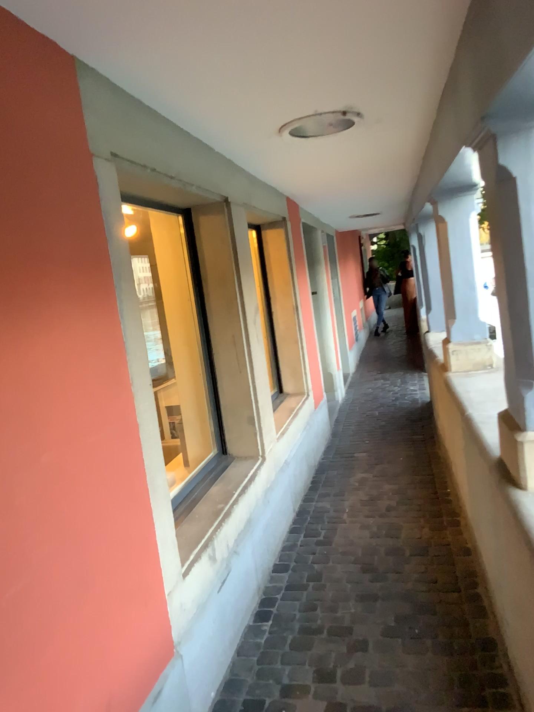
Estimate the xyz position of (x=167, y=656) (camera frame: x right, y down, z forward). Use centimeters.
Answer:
(-30, 93, 177)

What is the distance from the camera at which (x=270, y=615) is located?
8.28 ft

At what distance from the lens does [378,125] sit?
9.14 ft

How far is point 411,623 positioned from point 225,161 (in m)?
2.35

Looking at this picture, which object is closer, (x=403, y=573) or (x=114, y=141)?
(x=114, y=141)

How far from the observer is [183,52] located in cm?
172

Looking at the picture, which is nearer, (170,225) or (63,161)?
(63,161)

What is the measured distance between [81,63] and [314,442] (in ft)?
11.4

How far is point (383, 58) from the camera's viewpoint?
6.44 ft

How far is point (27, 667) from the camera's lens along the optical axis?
1220 millimetres

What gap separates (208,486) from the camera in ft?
9.14

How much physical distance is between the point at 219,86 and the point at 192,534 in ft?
5.37

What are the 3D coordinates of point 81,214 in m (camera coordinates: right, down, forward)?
(-0.50, -0.36, 1.58)

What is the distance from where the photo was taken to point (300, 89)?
6.95 feet

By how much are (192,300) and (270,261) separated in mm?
1475

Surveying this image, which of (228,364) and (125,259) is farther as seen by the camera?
(228,364)

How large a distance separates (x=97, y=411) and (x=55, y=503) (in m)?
0.30

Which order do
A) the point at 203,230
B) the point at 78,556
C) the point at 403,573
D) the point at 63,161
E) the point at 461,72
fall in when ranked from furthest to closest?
1. the point at 203,230
2. the point at 403,573
3. the point at 461,72
4. the point at 63,161
5. the point at 78,556

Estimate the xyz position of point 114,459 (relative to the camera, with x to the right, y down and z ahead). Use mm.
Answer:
(-422, 308, 1641)

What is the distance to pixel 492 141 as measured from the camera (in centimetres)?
176

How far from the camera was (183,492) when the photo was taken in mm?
2688

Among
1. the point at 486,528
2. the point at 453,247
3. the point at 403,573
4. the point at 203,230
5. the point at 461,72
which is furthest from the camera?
the point at 453,247

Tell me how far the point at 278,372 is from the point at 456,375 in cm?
161
